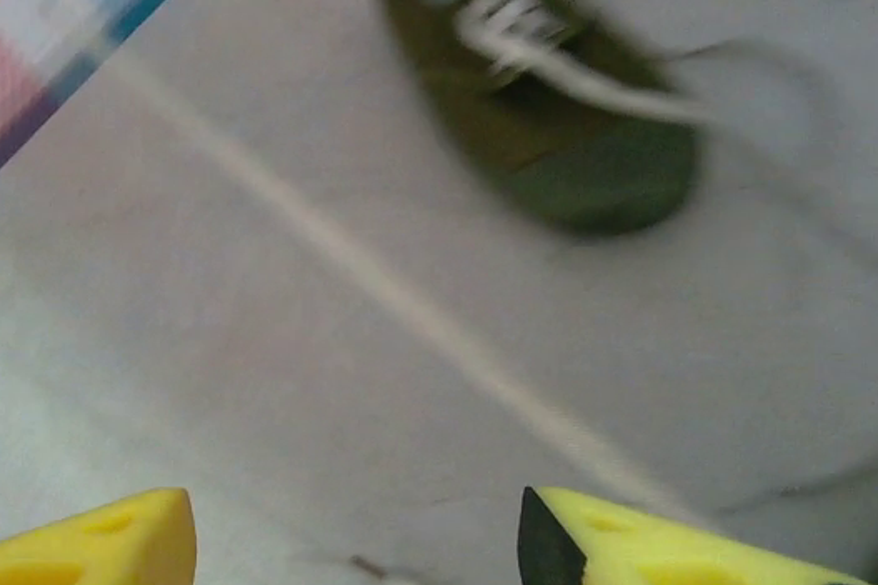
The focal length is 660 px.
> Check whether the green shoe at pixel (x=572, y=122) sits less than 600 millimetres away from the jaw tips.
Yes
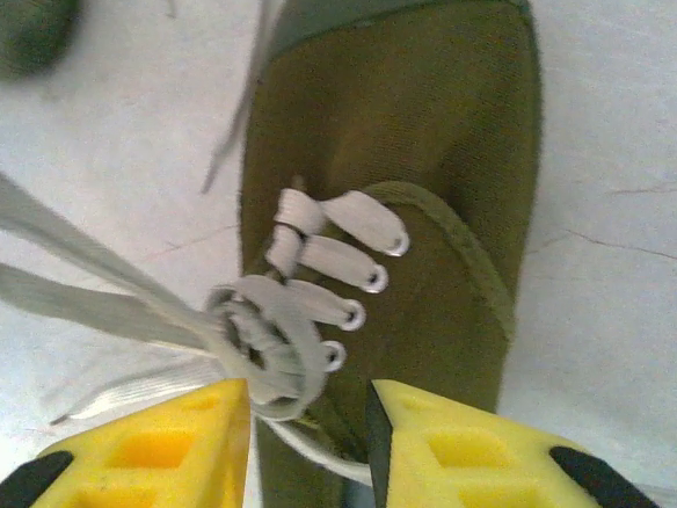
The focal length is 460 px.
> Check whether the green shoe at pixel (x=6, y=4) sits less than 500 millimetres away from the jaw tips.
Yes
